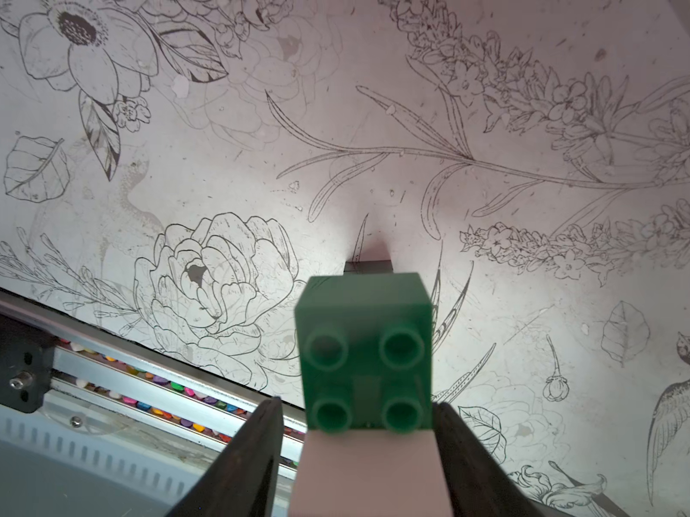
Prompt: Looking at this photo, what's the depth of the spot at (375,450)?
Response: approximately 6.7 cm

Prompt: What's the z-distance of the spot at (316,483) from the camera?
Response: approximately 6.2 cm

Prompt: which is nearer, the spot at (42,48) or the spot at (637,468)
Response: the spot at (42,48)

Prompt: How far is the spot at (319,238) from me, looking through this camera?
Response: approximately 20.0 cm

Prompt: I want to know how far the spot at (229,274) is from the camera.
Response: approximately 21.4 cm

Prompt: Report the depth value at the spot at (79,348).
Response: approximately 24.4 cm

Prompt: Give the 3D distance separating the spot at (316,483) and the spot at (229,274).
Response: approximately 17.3 cm

